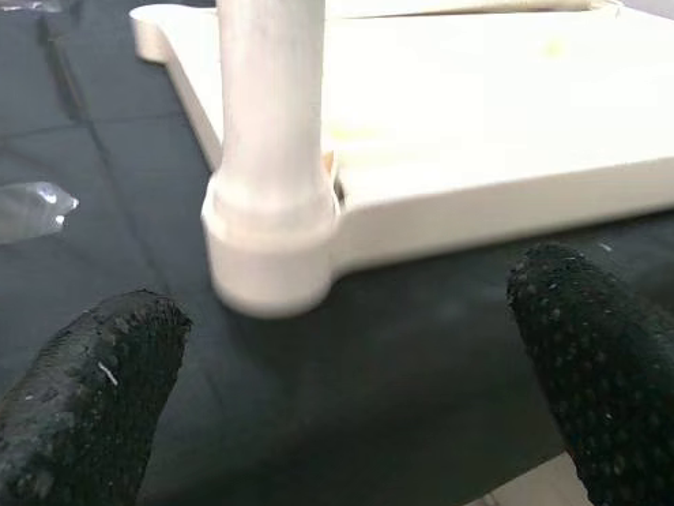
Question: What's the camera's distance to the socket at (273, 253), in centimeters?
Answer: 20.5 cm

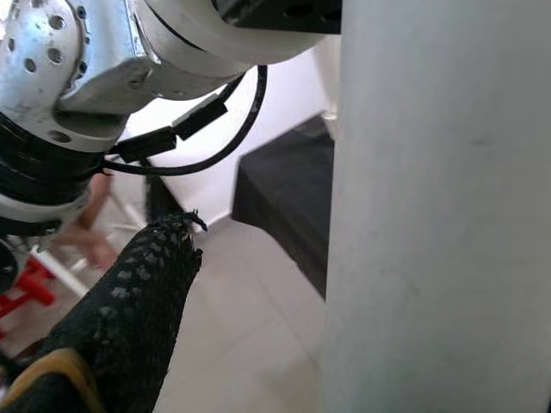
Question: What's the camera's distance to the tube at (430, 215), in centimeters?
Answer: 6.0 cm

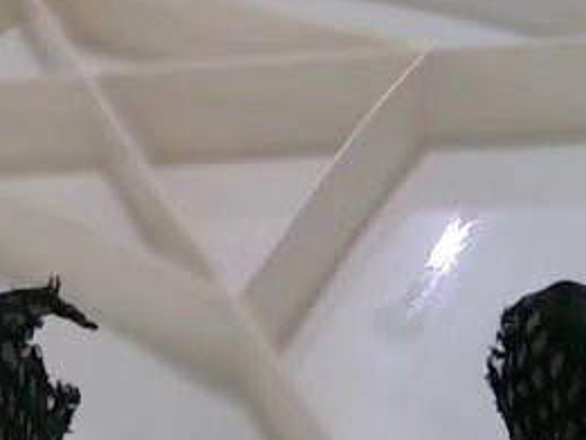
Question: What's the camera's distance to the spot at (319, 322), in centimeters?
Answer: 17.4 cm

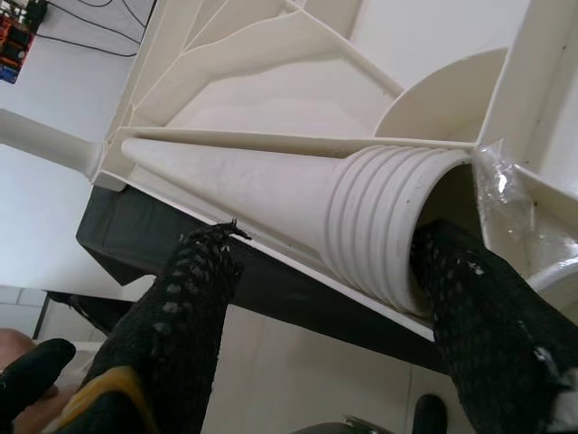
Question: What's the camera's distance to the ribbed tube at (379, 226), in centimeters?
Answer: 8.5 cm

